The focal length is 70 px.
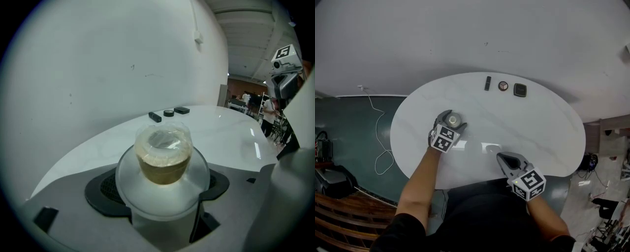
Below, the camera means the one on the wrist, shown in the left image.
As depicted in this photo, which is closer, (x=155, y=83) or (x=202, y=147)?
(x=202, y=147)

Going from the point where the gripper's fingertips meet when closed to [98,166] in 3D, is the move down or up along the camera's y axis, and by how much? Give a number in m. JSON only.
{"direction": "down", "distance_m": 0.027}

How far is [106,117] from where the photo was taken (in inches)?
9.99

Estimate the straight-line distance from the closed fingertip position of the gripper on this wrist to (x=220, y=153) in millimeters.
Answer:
139

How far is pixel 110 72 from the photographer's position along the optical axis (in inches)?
8.07

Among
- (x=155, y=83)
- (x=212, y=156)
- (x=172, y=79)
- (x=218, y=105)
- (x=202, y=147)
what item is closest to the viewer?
(x=212, y=156)

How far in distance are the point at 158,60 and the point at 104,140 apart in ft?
1.310

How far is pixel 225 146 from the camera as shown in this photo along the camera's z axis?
0.155m

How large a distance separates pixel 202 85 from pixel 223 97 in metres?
0.936

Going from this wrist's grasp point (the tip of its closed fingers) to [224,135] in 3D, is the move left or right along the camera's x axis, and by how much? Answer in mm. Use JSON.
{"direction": "right", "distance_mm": 209}

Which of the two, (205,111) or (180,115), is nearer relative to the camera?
(180,115)

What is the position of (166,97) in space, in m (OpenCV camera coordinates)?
(0.043, -0.161, 0.398)

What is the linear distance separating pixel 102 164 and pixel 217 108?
75.4 centimetres

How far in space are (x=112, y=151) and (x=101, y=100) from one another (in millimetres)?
197

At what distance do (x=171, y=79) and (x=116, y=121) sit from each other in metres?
0.353

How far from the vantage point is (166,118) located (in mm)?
310

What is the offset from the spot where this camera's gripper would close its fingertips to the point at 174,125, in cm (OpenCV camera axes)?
(4.0, -5.5, 10.3)

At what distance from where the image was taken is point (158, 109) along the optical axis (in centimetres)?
39.6

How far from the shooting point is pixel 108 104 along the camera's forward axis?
9.52 inches

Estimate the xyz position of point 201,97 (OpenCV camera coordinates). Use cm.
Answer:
(43.6, -28.2, 66.7)

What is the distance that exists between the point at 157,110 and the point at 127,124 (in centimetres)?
18.5

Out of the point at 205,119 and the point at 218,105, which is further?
the point at 218,105

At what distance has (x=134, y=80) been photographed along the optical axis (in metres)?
0.267

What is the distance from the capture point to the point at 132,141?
0.180 meters

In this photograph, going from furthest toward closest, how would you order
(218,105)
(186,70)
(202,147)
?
(218,105) > (186,70) > (202,147)

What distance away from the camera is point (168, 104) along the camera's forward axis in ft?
1.420

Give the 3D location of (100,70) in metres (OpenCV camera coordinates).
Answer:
(-0.198, -0.190, 0.180)
